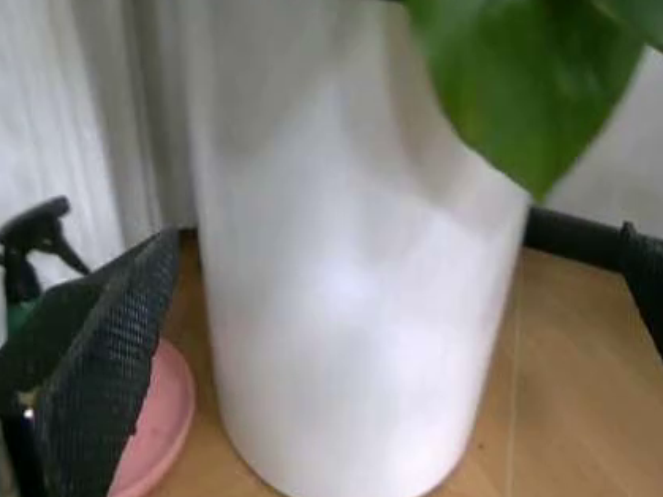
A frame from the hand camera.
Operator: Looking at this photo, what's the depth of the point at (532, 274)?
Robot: Its depth is about 85.3 cm.
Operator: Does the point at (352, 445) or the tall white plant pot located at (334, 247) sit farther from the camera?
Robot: The point at (352, 445) is farther.
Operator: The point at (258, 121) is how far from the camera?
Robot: Roughly 39.2 cm from the viewpoint.
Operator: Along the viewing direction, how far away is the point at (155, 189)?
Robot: Maybe 72.8 cm.
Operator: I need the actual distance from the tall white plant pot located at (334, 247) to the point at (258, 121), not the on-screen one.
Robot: Around 9.5 cm, point to point.
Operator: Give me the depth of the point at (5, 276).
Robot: I'd say 48.7 cm.
